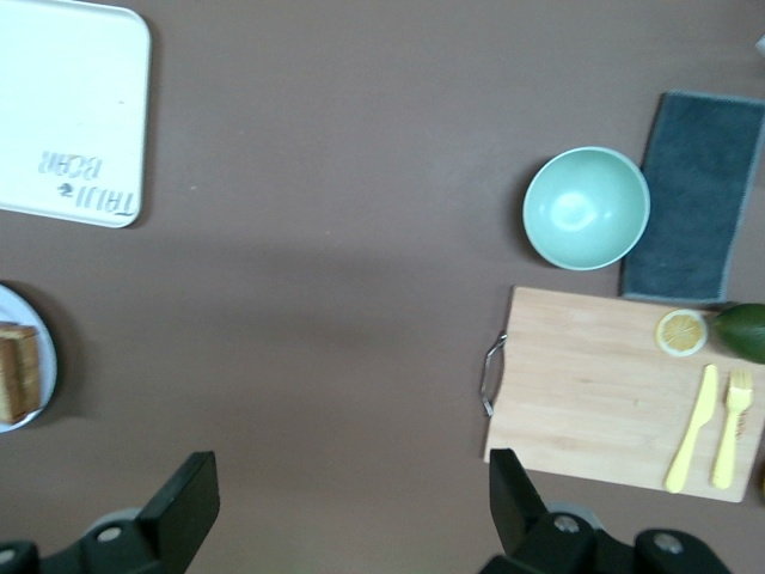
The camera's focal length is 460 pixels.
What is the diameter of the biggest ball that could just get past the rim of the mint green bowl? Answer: Approximately 12.3 centimetres
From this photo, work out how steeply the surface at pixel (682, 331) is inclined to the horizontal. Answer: Approximately 1 degree
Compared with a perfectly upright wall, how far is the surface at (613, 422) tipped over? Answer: Approximately 89 degrees
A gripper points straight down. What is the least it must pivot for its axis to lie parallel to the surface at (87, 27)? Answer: Approximately 89 degrees
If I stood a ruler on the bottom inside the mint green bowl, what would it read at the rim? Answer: Approximately 4.3 centimetres
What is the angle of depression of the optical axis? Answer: Approximately 79 degrees
